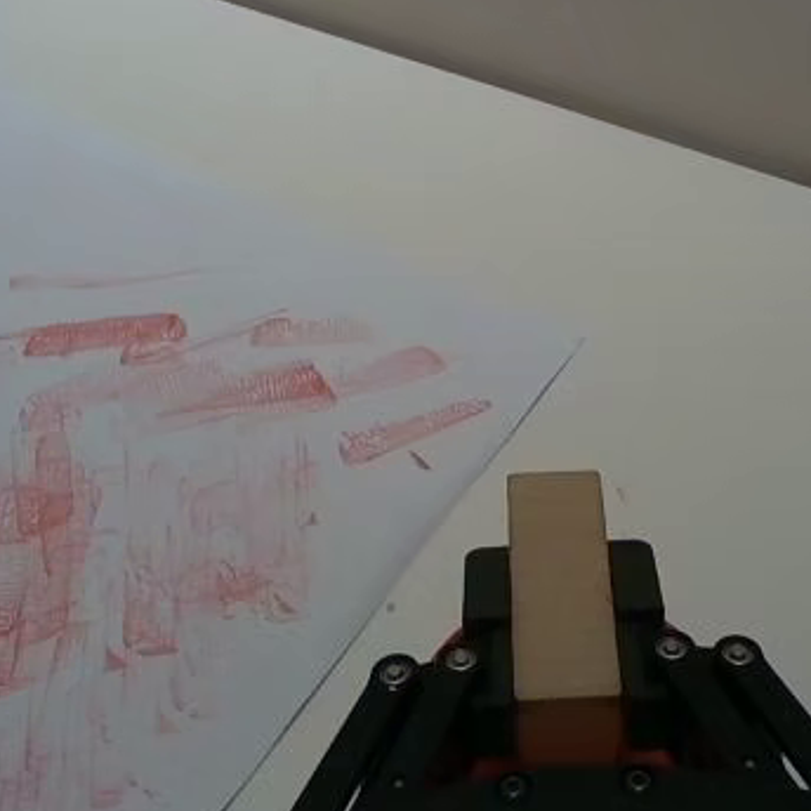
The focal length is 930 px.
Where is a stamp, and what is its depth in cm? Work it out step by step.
Location: (559, 581)
Opposite edges: (511, 621), (617, 615)
Size in the image = √((617 − 511)² + (621 − 615)²) = 106 px
Physical size ≈ 1.7 cm
Distance = focal length × physical size / size in the image = 930 × 1.7 / 106 = 14.9 cm
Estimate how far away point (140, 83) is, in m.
0.348
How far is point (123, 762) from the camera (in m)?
0.171
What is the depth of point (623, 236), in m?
0.305
